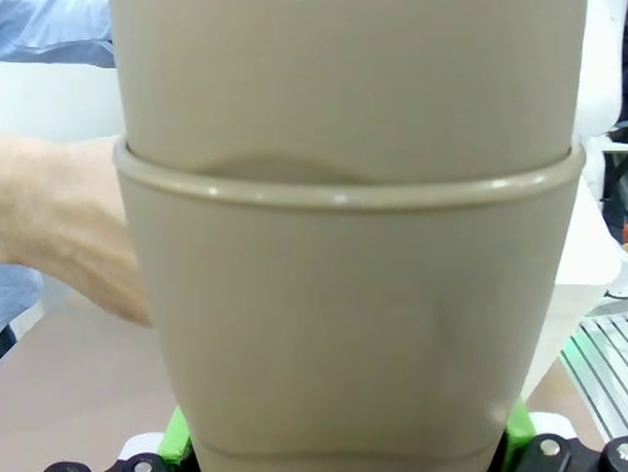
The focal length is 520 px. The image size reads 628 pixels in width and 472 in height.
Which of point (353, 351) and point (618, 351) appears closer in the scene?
point (353, 351)

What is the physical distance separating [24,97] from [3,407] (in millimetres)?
1903

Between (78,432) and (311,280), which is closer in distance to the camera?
(311,280)

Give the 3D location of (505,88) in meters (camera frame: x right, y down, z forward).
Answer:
(0.022, -0.017, 0.055)

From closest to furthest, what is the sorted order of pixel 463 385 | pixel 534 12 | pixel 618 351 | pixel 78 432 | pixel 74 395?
pixel 534 12 → pixel 463 385 → pixel 78 432 → pixel 74 395 → pixel 618 351

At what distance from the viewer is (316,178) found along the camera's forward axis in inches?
2.28

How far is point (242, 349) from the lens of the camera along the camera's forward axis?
7.0 cm

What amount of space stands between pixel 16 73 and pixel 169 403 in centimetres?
196.3

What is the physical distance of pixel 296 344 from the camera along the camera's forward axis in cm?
6.7

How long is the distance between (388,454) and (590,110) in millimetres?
729

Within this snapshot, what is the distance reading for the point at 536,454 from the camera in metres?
0.090

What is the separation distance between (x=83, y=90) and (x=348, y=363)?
8.745 ft

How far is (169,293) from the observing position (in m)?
0.072

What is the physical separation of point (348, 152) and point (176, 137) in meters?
0.021

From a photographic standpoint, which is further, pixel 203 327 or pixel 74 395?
pixel 74 395

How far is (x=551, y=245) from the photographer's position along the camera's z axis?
2.73 inches

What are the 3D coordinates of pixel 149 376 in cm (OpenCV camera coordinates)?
(-16.1, 13.9, 47.9)

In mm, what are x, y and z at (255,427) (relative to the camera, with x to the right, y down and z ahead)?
(-9, 30, 77)

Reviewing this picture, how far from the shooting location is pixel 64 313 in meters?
0.607

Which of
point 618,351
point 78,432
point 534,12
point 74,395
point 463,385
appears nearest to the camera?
point 534,12

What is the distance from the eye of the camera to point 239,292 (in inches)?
2.57

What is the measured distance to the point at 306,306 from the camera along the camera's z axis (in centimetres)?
6.4
